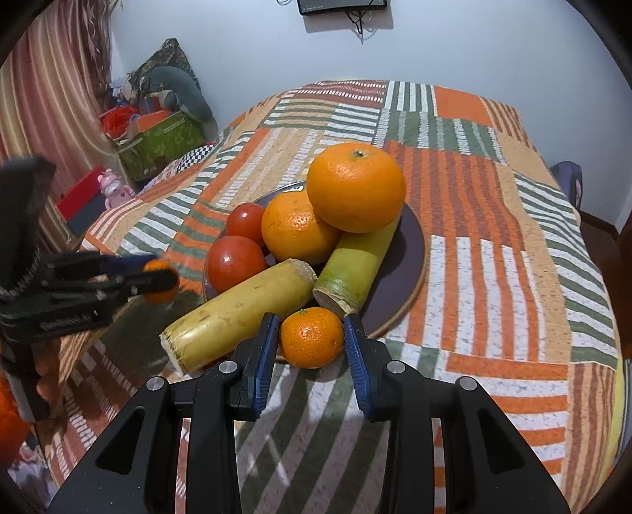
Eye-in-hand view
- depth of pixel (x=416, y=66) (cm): 77.1
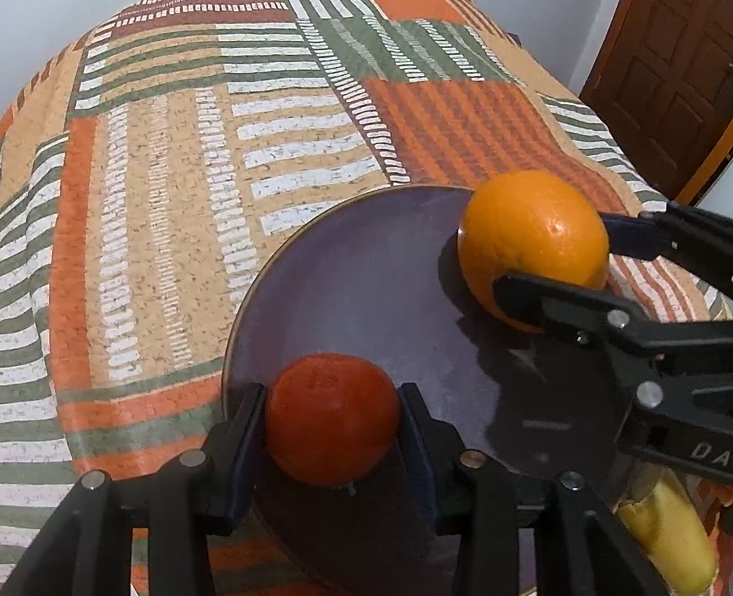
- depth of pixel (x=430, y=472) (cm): 7.5
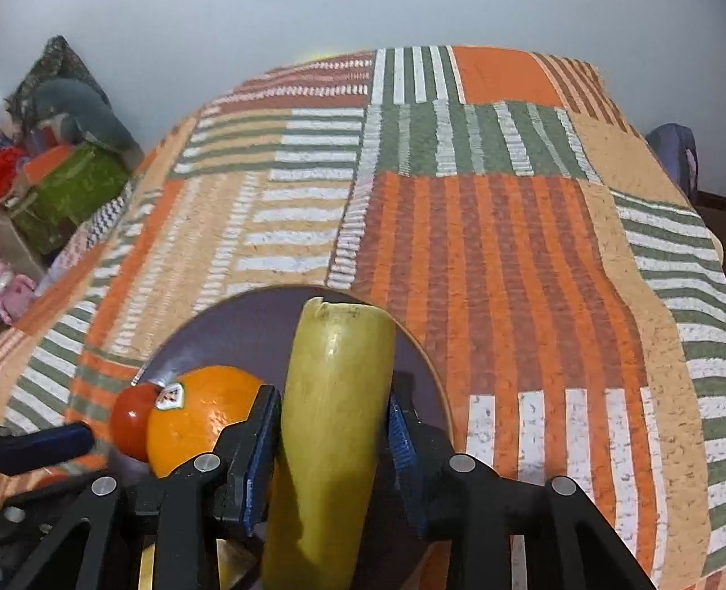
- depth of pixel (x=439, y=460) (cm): 8.1
